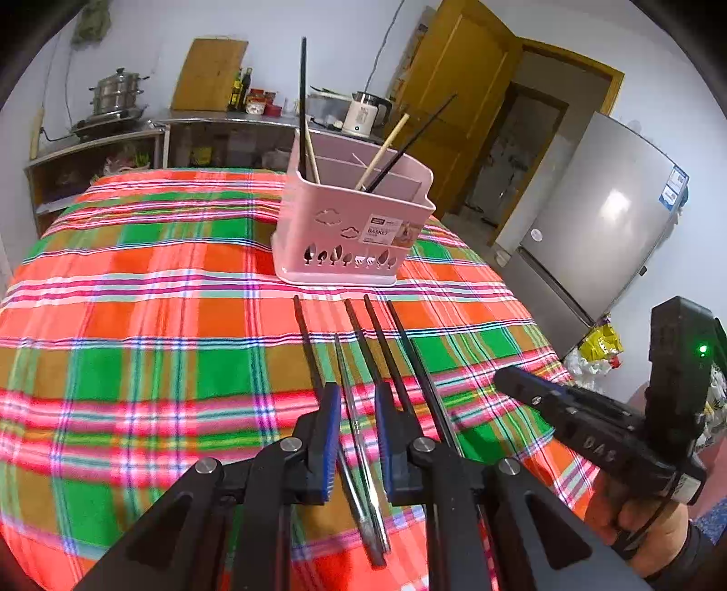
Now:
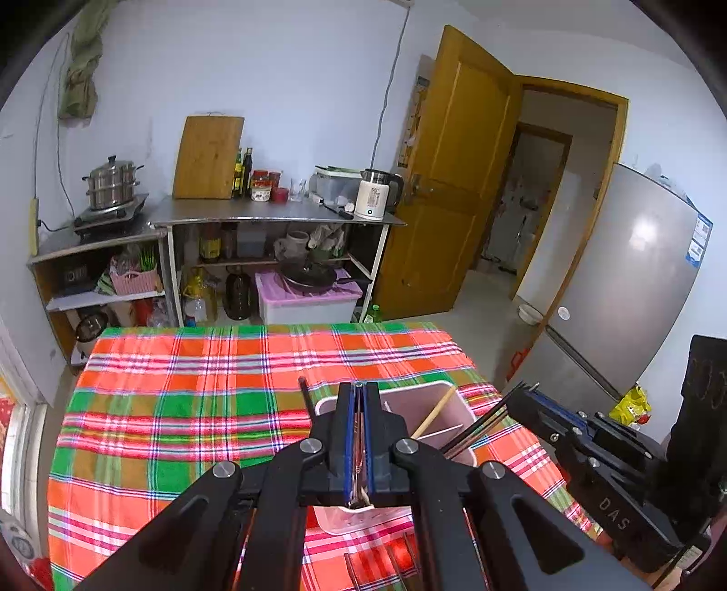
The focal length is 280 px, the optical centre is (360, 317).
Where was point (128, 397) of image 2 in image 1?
[120, 198]
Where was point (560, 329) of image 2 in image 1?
[532, 250]
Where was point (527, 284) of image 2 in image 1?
[507, 233]
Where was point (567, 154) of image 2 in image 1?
[561, 120]
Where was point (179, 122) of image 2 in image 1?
[186, 43]
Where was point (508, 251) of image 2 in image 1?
[492, 205]
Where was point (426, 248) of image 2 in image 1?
hidden
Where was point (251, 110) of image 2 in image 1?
[255, 35]
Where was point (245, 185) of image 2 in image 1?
[241, 100]
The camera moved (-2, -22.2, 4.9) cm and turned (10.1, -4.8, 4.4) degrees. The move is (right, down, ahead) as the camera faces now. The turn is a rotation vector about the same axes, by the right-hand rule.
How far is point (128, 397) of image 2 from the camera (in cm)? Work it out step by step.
Same point in image 1: (120, 198)
Lens distortion: too large to triangulate
Depth by eye ≈ 29.5 cm
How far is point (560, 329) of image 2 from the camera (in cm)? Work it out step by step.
Same point in image 1: (532, 250)
Lens distortion: too large to triangulate
Depth by eye ≈ 95.1 cm
